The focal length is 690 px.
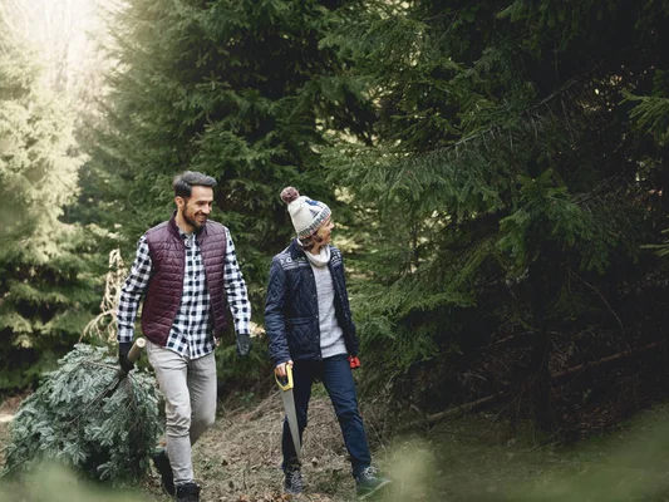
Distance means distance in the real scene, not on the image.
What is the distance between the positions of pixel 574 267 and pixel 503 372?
1552mm

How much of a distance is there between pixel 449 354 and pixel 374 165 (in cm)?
203

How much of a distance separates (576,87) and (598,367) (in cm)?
250

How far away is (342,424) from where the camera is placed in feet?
16.0

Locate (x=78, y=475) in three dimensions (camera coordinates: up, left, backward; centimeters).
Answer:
(-156, 178, -477)

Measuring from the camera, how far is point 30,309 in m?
15.7

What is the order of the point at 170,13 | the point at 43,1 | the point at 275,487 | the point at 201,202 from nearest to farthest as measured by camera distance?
the point at 201,202 < the point at 275,487 < the point at 170,13 < the point at 43,1

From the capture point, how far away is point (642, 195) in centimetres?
536

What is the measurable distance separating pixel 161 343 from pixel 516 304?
3.01 metres

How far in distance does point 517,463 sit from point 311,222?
2.54m

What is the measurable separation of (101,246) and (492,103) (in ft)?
25.6

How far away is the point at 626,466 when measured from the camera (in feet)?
7.75

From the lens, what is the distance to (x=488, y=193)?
5.03 metres

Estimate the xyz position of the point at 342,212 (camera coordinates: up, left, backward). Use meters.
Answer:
(0.50, -0.10, -8.99)

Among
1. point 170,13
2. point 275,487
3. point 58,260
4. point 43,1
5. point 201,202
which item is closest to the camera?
point 201,202

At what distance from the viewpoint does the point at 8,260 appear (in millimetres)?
14826

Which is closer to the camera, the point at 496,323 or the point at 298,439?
the point at 298,439

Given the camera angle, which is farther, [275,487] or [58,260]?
[58,260]

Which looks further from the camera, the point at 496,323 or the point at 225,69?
the point at 225,69

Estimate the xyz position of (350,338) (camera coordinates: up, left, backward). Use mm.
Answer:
(-633, -118, -5002)

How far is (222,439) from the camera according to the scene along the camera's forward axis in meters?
8.26

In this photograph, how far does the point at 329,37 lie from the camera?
19.6ft

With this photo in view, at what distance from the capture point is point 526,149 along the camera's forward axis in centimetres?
538
